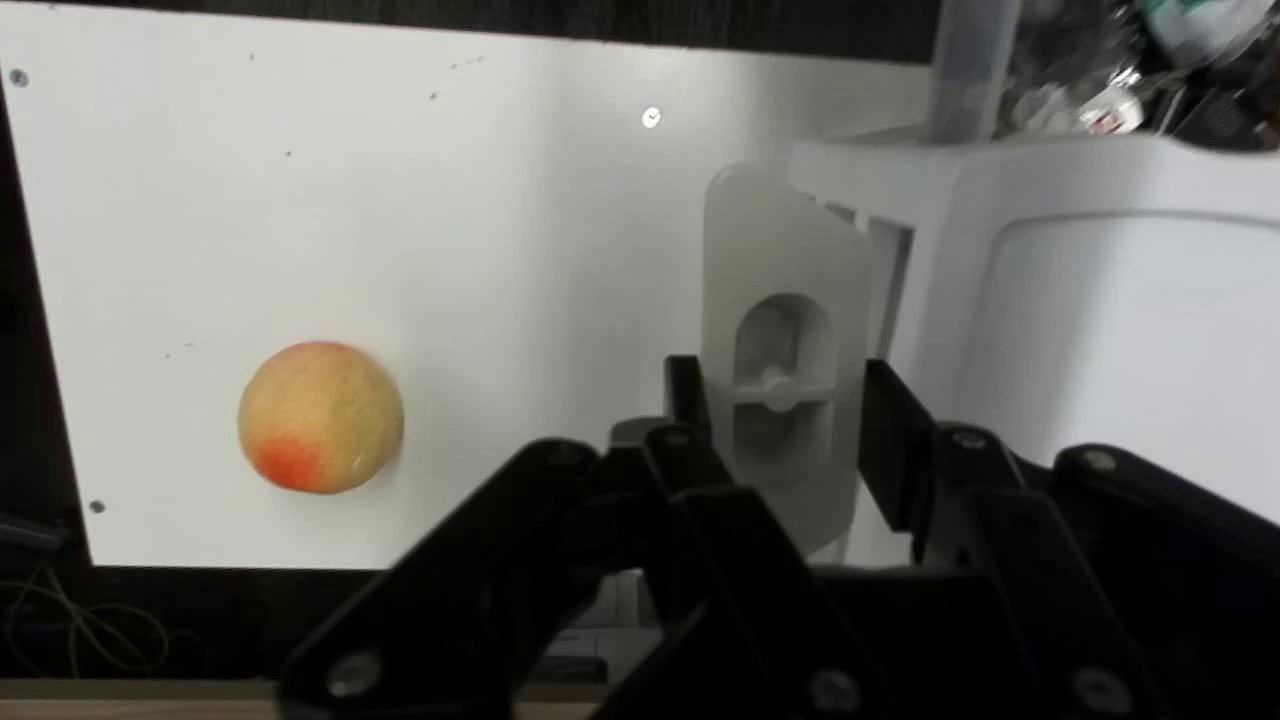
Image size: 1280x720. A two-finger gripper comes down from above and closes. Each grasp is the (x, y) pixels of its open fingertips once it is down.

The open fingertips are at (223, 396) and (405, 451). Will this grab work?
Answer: Yes

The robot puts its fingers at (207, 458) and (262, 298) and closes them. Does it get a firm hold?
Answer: No

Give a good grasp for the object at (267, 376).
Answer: [[232, 381], [401, 456]]

